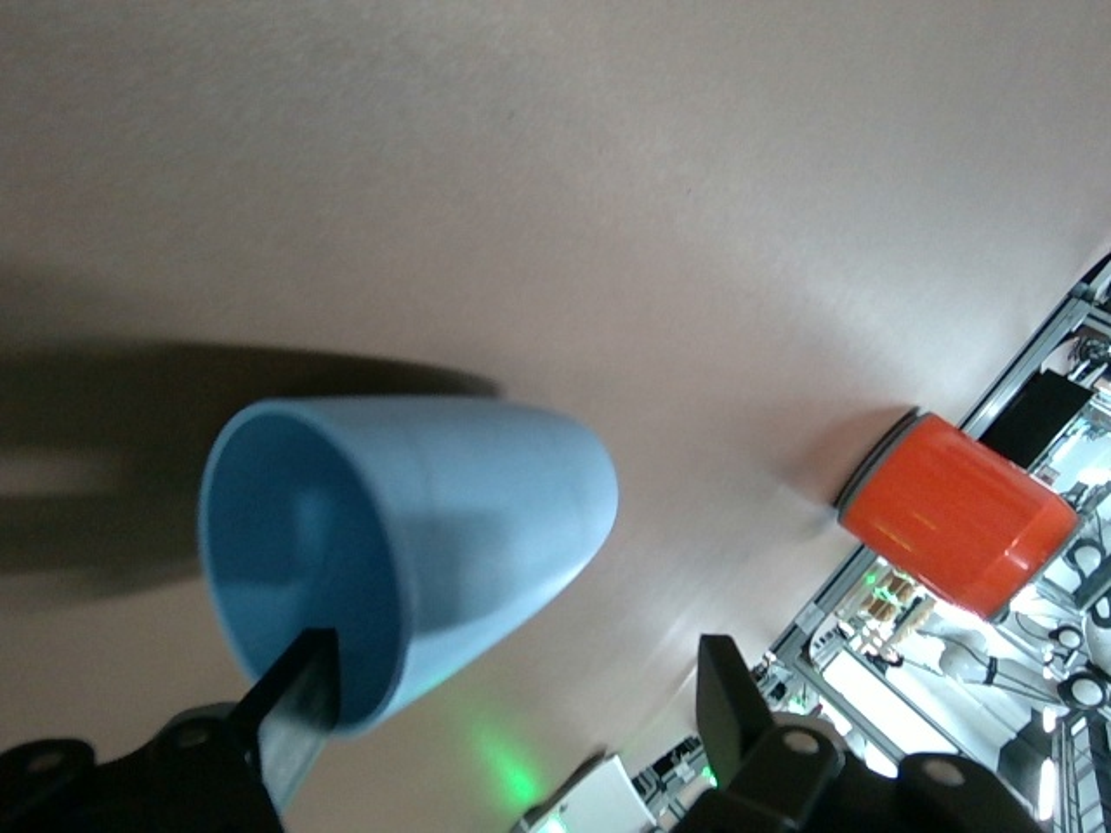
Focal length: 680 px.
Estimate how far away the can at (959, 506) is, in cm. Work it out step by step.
Physical size ≈ 17.0 cm
Edges: (911, 577), (996, 453)
Size in the image = sqrt((996 - 911)^2 + (577 - 453)^2) = 150 px
Distance = focal length * physical size / size in the image = 680 * 17.0 / 150 = 77.1 cm
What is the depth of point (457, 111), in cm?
15.6
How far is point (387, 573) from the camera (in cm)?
18.8
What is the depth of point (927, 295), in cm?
53.9
